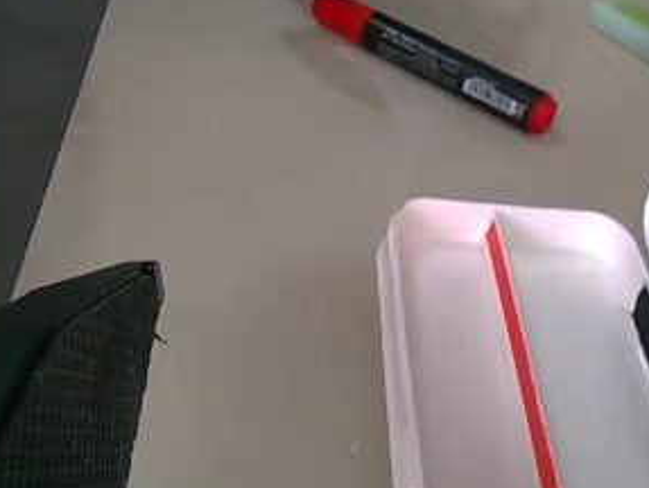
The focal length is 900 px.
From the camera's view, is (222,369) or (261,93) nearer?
(222,369)

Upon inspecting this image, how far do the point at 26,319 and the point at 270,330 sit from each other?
0.669 ft

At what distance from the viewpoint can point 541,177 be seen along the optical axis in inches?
13.90

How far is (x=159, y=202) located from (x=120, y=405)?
23.6 centimetres

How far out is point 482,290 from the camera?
29.2 cm

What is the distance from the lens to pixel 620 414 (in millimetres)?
260

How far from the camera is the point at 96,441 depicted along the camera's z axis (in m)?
0.082

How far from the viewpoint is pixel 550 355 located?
0.903 ft

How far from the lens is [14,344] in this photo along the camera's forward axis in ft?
0.242

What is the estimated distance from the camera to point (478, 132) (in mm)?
371

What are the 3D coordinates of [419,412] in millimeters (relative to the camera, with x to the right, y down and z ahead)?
(27, 48, 255)

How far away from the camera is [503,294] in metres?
0.284

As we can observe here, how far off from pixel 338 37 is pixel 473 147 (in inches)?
3.75

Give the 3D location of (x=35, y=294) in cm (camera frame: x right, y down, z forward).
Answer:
(-2.7, 0.5, 8.4)

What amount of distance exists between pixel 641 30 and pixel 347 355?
0.252 metres

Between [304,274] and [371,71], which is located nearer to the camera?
[304,274]

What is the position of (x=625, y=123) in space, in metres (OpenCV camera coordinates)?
(0.135, -0.054, 0.389)

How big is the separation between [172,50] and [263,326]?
0.162m

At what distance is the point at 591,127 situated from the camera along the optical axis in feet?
1.258

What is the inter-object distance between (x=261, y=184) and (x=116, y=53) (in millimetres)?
102
